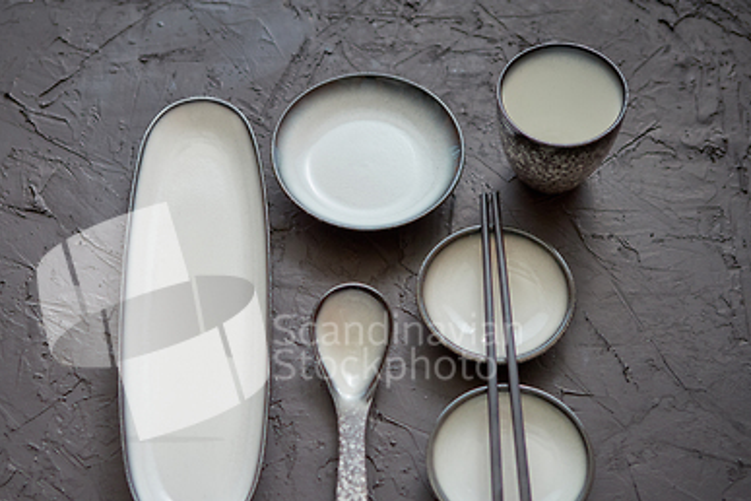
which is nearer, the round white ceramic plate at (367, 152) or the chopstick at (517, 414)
the chopstick
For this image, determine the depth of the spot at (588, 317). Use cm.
66cm
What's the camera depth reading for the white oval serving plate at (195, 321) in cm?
66cm
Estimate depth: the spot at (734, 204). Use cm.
68cm
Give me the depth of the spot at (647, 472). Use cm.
62cm
